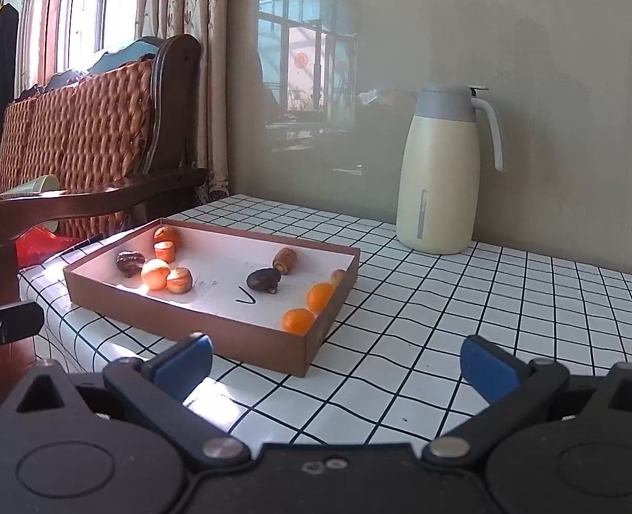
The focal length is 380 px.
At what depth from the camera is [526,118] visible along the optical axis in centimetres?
57.3

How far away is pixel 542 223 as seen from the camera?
61.3cm

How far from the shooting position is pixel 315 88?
0.773m

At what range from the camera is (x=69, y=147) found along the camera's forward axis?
3.307 ft

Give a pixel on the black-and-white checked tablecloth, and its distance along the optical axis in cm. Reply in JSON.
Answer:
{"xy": [528, 310], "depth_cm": 44.1}

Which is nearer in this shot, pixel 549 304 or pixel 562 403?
pixel 562 403

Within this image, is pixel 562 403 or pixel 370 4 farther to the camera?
pixel 370 4

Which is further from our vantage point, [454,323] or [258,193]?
[258,193]

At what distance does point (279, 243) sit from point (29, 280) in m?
0.401

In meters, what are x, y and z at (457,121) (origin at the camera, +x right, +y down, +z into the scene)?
(0.213, -0.205, 0.531)

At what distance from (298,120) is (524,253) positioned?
1.800 ft

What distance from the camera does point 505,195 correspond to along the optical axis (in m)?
0.637

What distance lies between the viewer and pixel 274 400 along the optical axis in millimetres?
308

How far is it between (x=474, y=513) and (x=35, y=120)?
1.795 m

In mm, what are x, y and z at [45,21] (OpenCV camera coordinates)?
(-1505, -1255, 1407)

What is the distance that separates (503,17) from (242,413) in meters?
0.718

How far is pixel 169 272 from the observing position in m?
0.469

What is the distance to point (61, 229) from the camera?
3.136 feet
